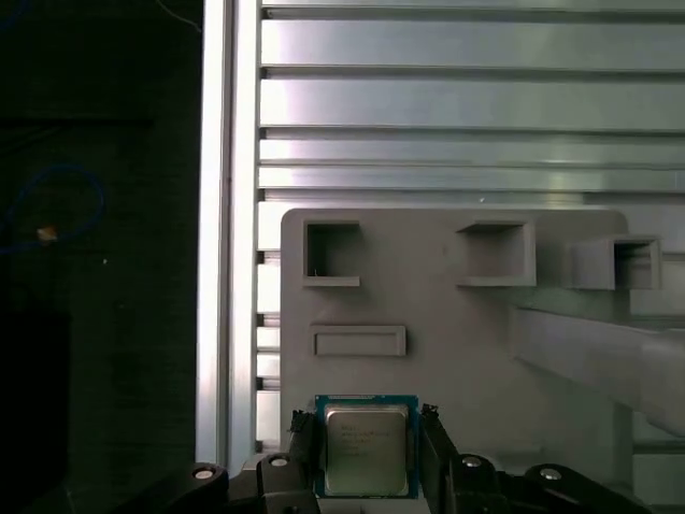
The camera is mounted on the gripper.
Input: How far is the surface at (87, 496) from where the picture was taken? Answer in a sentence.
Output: The camera is 1082 mm from the surface at (87, 496).
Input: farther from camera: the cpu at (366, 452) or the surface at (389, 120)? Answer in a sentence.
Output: The surface at (389, 120), it's more distant.
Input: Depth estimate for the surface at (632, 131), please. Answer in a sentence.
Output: It's roughly 275 mm from the lens.
